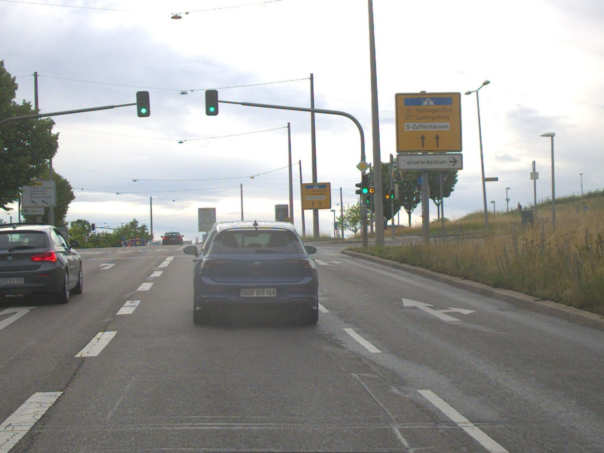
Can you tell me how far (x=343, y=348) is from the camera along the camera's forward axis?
48.2 feet

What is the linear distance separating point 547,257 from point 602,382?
11950 millimetres

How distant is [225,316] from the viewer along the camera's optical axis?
17.0 metres

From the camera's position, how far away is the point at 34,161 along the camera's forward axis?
59.5m

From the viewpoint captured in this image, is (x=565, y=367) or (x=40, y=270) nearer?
(x=565, y=367)

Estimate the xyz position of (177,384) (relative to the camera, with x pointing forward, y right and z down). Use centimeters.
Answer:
(1176, -113, 142)

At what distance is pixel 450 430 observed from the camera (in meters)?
9.41

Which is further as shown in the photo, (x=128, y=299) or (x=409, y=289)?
(x=409, y=289)

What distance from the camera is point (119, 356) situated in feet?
46.7

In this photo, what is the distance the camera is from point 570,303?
1980cm

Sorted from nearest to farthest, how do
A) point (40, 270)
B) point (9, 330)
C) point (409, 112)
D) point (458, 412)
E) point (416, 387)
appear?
point (458, 412), point (416, 387), point (9, 330), point (40, 270), point (409, 112)

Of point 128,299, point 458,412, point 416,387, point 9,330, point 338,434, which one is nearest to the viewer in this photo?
point 338,434

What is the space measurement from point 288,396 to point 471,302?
37.3 feet

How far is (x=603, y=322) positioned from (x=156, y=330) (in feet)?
19.7

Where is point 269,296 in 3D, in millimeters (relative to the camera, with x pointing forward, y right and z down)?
(16794, -423, 910)

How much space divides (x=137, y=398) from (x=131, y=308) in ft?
34.2

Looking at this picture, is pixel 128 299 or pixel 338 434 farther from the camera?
pixel 128 299

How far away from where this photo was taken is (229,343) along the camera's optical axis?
15.3m

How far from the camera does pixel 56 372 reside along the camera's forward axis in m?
12.8

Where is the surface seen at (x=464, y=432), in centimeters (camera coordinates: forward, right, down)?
(927, 116, 146)

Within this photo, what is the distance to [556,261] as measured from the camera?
2347 centimetres

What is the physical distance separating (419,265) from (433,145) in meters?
6.57

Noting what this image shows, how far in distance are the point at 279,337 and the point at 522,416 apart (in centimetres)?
661
